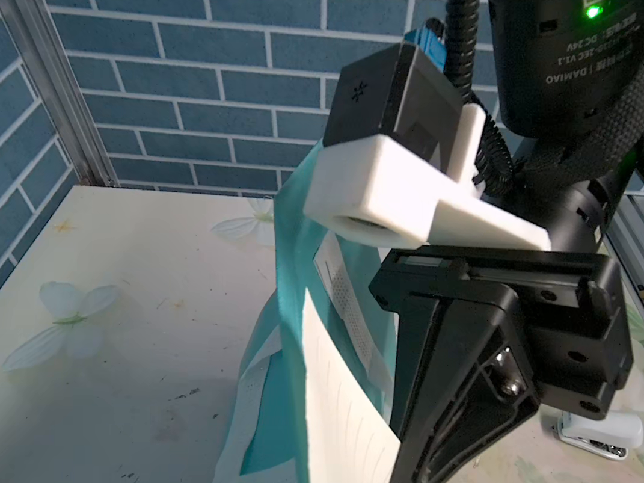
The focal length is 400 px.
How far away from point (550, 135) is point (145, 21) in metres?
0.474

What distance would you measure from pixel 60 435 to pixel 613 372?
39.6cm

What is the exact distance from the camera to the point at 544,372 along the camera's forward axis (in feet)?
0.490

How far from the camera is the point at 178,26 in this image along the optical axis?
19.66 inches

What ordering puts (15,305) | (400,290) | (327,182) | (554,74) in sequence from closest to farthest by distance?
(327,182), (554,74), (400,290), (15,305)

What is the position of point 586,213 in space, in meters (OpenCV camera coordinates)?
(0.109, -0.010, 0.162)

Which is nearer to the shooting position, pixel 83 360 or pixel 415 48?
pixel 415 48

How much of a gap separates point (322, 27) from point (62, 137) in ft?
1.150

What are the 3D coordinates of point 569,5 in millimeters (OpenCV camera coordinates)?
(77, -67, 132)

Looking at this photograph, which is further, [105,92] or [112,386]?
[105,92]

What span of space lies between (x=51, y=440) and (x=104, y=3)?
16.51 inches

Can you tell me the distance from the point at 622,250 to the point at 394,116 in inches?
21.58

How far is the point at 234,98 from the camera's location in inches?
21.23

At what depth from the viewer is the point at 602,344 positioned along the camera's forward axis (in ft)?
0.422

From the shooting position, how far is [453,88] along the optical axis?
0.116 meters

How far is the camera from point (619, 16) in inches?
5.13

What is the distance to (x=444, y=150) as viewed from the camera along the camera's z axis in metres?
0.114

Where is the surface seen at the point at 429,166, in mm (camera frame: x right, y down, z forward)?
(28, -17, 107)

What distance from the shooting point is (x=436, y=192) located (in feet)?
0.353

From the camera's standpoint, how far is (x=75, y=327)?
40.9cm

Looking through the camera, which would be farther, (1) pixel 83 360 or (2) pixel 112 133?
(2) pixel 112 133

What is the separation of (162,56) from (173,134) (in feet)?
0.288

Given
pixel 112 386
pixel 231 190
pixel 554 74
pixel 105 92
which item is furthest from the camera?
pixel 231 190
